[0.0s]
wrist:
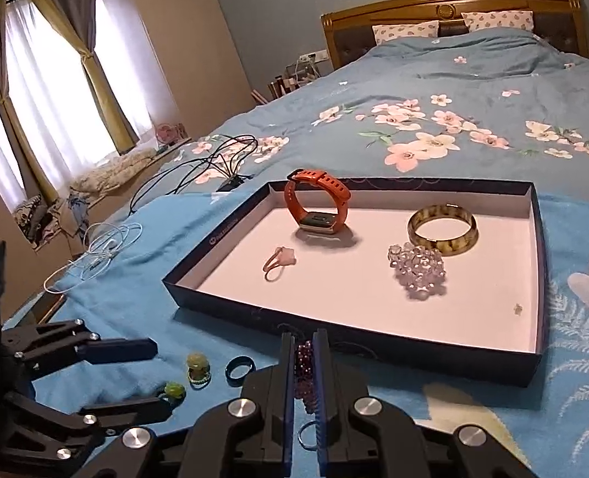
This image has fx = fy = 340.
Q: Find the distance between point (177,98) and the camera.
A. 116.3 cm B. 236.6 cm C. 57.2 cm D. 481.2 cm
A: B
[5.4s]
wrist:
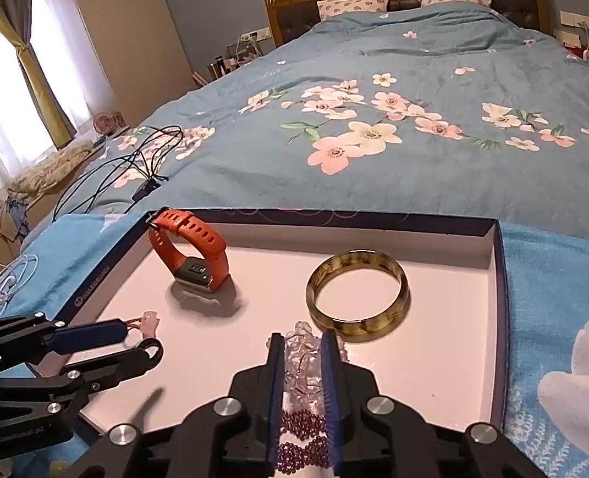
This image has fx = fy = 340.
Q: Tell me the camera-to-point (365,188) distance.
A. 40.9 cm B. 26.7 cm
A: A
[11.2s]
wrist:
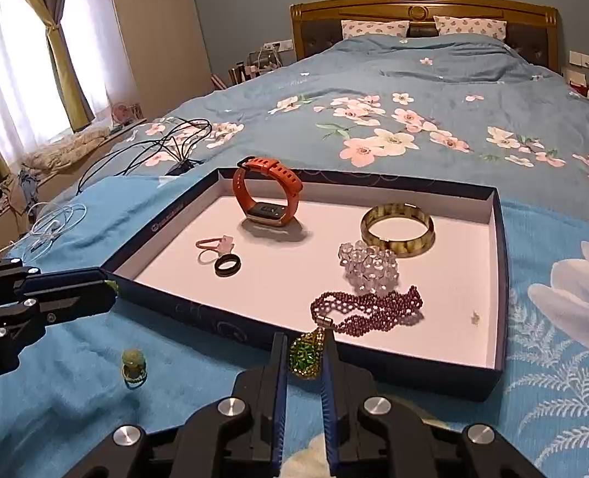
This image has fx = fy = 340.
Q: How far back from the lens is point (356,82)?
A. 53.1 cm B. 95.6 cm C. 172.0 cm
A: B
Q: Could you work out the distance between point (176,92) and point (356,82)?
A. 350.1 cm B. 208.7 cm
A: B
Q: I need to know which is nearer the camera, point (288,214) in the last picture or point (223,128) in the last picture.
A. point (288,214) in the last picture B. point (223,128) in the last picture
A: A
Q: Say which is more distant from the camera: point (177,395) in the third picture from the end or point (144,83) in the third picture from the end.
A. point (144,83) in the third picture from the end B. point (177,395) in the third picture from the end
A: A
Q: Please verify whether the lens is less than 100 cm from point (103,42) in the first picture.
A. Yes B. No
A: B
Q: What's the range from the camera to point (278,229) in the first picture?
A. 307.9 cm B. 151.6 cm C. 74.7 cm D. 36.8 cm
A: D
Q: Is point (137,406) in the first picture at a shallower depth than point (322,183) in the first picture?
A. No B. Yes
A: B
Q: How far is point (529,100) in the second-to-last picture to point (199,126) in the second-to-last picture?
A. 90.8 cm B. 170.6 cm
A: A
